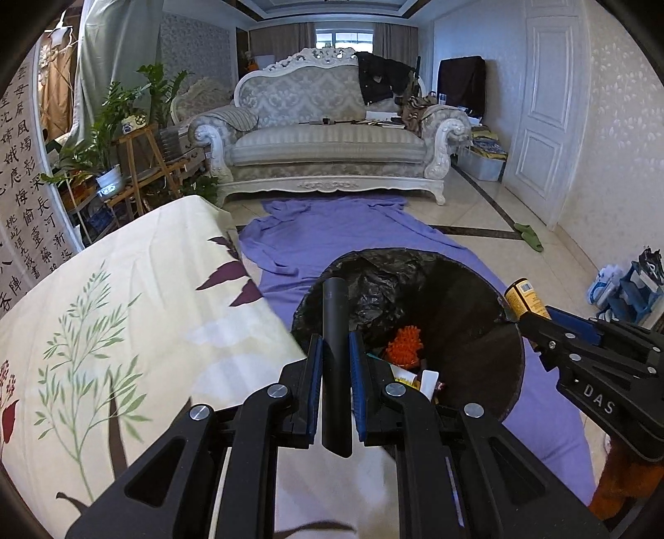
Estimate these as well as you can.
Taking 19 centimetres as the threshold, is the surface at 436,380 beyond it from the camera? yes
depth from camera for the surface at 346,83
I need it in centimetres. About 162.3 centimetres from the camera.
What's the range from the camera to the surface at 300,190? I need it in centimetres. 160.9 centimetres from the camera.
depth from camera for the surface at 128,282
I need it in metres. Its depth is about 0.216 metres.
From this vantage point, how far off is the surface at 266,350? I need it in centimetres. I'd say 16.4 centimetres.
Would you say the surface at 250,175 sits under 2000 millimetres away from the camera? yes
